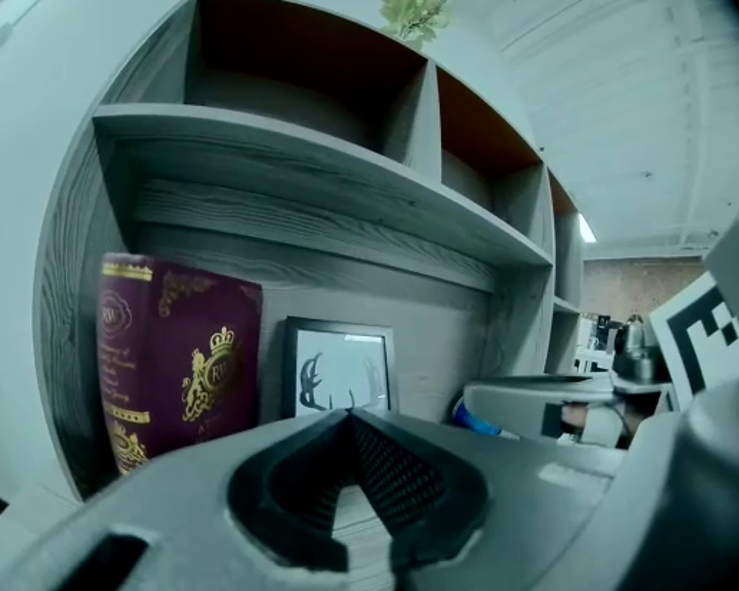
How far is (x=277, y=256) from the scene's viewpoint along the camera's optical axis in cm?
24.9

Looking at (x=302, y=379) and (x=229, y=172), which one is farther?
(x=302, y=379)

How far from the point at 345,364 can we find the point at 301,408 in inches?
3.03

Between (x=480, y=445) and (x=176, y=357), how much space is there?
16.0cm

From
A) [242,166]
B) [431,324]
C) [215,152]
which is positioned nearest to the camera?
[215,152]

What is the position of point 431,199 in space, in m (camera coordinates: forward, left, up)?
(0.206, -0.063, 0.095)

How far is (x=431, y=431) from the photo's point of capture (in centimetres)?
8.0

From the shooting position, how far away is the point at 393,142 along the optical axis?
0.265 meters

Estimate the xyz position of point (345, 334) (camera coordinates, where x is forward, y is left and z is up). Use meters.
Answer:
(0.276, 0.030, -0.050)

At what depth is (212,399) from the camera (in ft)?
0.442

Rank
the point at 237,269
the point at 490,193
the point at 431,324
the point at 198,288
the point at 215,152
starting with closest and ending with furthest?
the point at 198,288, the point at 215,152, the point at 237,269, the point at 431,324, the point at 490,193

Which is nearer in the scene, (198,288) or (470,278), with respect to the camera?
(198,288)

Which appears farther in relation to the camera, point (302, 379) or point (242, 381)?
point (302, 379)

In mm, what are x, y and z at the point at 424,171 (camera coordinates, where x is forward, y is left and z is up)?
(206, -58, 127)

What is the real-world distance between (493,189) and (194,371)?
0.602 m

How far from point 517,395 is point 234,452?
147 millimetres

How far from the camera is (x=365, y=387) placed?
263 millimetres

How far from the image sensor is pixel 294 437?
7.5 cm

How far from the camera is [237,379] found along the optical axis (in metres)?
0.177

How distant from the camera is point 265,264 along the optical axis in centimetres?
24.2

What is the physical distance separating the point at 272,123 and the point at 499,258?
381 millimetres

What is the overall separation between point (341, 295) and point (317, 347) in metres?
0.078

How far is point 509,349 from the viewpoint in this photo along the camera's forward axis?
384mm
